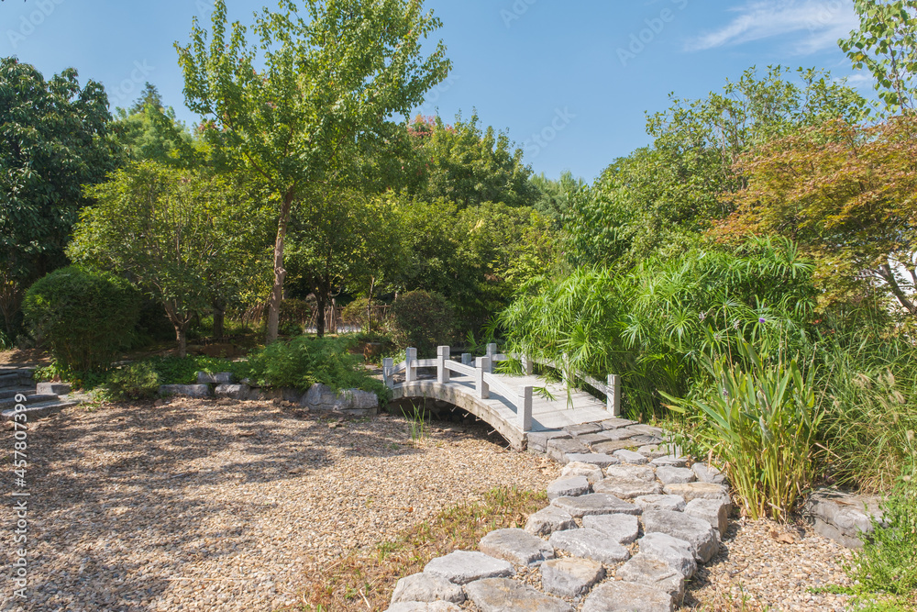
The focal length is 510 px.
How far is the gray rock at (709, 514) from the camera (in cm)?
333.0
